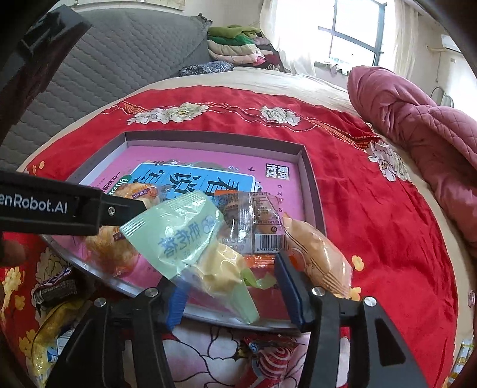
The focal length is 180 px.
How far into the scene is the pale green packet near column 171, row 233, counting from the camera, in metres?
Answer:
In camera coordinates, the pale green packet near column 171, row 233 has a depth of 0.090 m.
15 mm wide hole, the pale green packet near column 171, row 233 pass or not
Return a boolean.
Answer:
False
